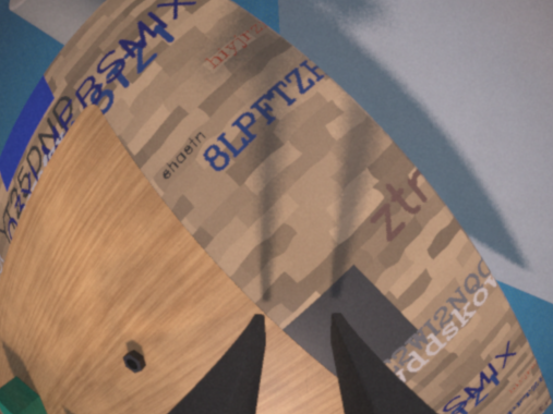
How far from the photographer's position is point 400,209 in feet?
0.392

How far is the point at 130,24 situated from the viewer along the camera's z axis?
12.3 cm

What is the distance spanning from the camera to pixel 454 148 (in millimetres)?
259

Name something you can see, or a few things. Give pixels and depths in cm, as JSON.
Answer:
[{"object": "nut", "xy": [137, 358], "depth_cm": 12.4}]

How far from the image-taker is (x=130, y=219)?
0.126m

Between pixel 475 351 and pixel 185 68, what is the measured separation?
251mm

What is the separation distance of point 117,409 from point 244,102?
0.236 metres

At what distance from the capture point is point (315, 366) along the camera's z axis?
12.4cm

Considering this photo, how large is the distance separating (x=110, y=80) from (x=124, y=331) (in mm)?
153

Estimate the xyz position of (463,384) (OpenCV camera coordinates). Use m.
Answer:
(0.130, 0.127, 0.120)

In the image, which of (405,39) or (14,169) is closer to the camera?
(14,169)

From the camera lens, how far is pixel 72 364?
13.5 cm

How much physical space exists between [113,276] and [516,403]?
1.162 feet

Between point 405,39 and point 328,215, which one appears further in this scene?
point 405,39

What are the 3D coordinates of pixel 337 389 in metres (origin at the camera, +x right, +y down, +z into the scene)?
(0.034, 0.108, 0.124)

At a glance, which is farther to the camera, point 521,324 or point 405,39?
point 521,324

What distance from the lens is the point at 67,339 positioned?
0.439ft

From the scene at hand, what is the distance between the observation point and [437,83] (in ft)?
0.667
